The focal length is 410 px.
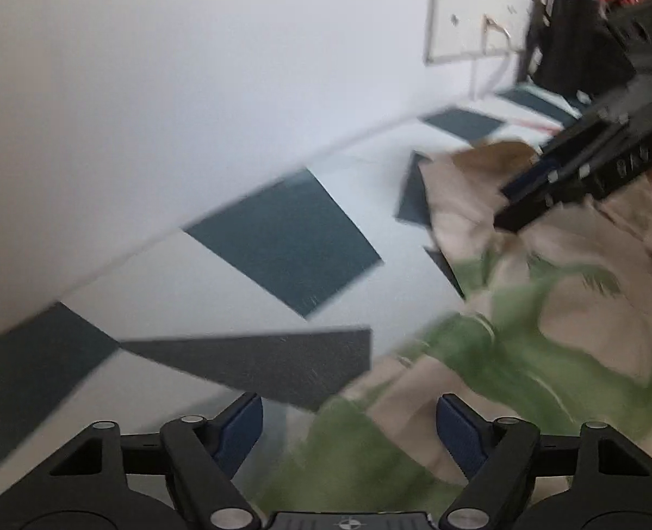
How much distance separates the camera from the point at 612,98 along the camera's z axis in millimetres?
199

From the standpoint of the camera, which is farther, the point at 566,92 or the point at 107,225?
the point at 566,92

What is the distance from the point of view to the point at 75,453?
7.4 centimetres

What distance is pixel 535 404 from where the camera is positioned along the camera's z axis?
0.142 metres

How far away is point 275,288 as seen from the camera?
21.0 cm

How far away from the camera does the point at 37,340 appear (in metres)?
0.184

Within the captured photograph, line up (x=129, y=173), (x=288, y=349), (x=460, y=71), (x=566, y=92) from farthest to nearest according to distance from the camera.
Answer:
(x=566, y=92) > (x=460, y=71) > (x=129, y=173) > (x=288, y=349)

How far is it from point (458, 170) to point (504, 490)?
261mm

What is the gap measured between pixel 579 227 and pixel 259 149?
0.235 meters

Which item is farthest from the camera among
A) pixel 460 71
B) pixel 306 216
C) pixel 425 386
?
pixel 460 71

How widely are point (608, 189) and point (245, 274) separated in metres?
0.197

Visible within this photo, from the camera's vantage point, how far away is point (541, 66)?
1.748 ft

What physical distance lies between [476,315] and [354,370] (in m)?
0.060

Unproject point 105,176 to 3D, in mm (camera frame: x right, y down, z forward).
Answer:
(-129, -54, 207)

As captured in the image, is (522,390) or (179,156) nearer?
(522,390)

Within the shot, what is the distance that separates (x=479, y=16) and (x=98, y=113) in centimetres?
43.7

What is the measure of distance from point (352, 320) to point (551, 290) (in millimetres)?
102

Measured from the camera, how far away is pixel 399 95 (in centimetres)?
37.2

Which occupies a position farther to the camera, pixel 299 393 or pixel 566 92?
pixel 566 92

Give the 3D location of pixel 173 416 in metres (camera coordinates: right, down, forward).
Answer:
(-0.066, 0.063, 0.155)

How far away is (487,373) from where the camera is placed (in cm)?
15.6

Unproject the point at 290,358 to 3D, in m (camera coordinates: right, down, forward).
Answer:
(-0.016, 0.041, 0.177)

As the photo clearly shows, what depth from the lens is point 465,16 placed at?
382 millimetres
